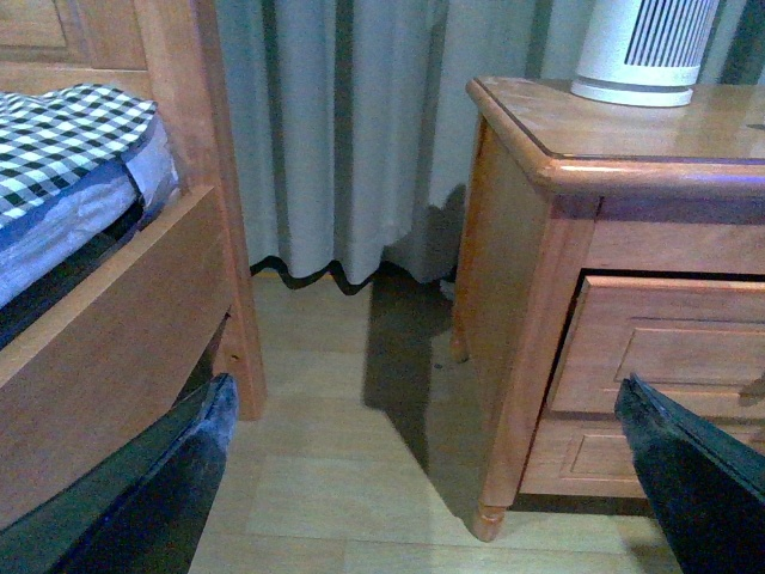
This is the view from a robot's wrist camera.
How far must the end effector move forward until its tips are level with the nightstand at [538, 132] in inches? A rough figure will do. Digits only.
13

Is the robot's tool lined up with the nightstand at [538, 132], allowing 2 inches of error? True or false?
false

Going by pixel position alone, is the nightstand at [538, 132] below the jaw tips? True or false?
false

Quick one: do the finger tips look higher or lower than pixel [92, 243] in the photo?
lower

